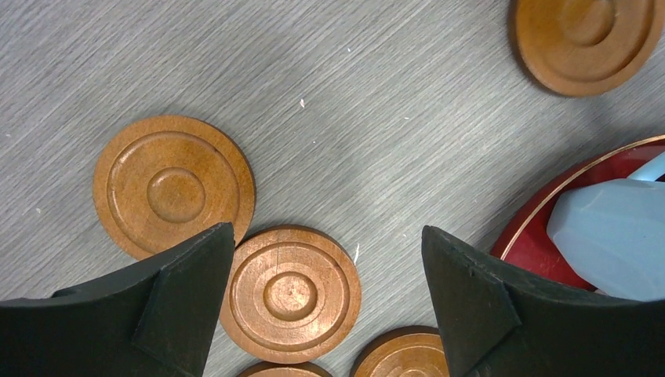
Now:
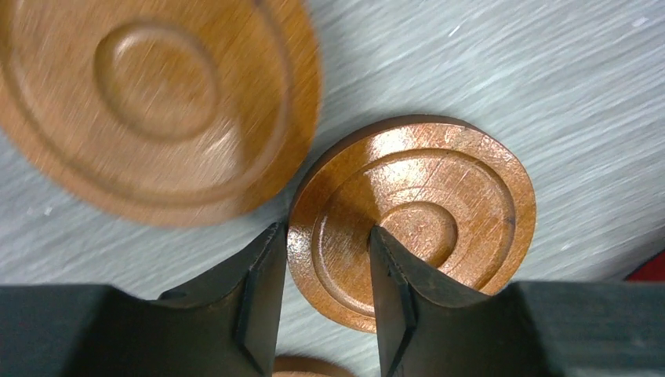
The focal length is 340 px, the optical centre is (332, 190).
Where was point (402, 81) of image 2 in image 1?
[295, 169]
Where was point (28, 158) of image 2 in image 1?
[117, 242]
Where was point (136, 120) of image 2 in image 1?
[166, 214]
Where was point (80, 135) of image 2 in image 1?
[140, 227]
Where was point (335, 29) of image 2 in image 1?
[255, 153]
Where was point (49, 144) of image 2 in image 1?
[126, 234]
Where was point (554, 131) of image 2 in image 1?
[389, 177]
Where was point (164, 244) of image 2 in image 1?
hidden
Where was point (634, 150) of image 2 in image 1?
[442, 178]
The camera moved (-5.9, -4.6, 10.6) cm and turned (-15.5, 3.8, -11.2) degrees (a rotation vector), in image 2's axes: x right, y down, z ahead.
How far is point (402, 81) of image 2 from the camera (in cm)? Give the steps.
In image 1: (295, 169)
Lens distortion: small
With the camera's turn undone = (295, 169) rotated by (15.5, -3.8, 11.2) degrees = (284, 63)
Disparity in x = 284 - 402 = -118 px
Pixels from centre = 284 - 332 = -48 px
Depth = (focal length · move right - pixels from centre · move ahead) / disparity = (340 · (-5.9) - (-48) · 10.6) / (-118) = (-2006 - (-508.8)) / (-118) = -1497.2 / (-118) = 12.7 cm
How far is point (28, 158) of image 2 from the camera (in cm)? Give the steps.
In image 1: (117, 242)
Lens distortion: small
With the camera's turn undone = (117, 242) rotated by (15.5, -3.8, 11.2) degrees = (84, 102)
Disparity in x = 84 - 28 = 56 px
Pixels from centre = 84 - 332 = -248 px
Depth = (focal length · move right - pixels from centre · move ahead) / disparity = (340 · (-5.9) - (-248) · 10.6) / 56 = (-2006 - (-2628.8)) / 56 = 622.8 / 56 = 11.1 cm
